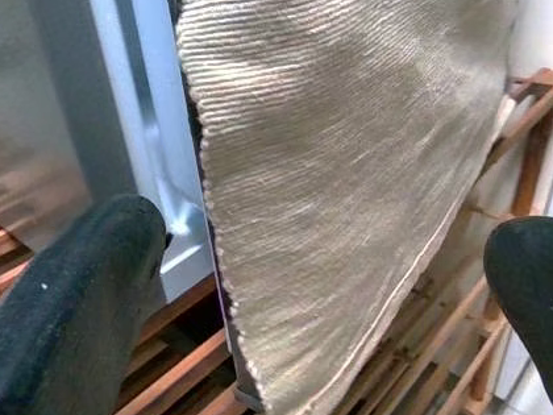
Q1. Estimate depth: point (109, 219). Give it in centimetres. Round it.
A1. 8 cm.

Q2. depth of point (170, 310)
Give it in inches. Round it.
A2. 11 in.

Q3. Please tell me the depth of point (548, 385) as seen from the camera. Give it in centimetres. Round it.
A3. 9 cm.

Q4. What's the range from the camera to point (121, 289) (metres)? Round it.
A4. 0.08 m.

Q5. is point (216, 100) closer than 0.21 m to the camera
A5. Yes.

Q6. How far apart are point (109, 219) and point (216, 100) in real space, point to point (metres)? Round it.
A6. 0.05 m.

